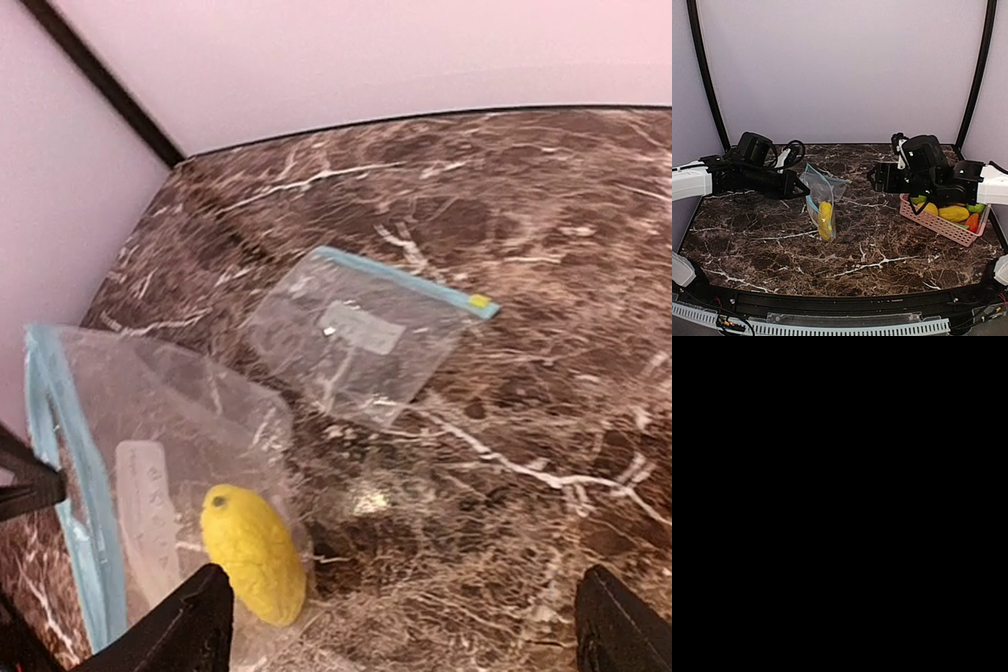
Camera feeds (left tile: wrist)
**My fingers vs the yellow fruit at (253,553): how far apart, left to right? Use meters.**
0.084 m left

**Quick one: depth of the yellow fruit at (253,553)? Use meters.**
Around 0.251 m

